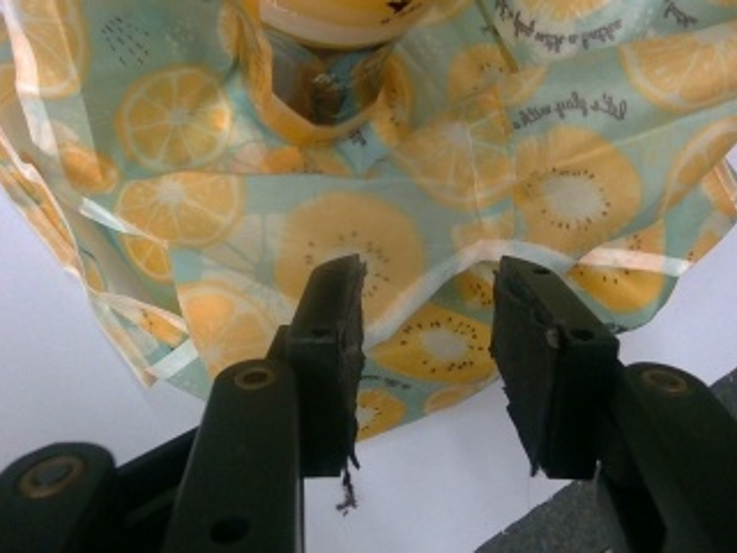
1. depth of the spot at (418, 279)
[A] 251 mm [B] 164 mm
B
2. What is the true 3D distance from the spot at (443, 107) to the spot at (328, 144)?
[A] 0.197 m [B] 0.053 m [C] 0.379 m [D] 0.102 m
B
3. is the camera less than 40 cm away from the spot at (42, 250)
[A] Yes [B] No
A
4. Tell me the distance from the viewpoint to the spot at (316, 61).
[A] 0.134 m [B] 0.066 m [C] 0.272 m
A
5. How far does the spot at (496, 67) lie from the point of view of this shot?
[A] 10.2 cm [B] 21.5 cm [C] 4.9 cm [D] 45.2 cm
B
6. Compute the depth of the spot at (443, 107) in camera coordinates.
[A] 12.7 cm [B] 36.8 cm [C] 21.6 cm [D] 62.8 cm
C
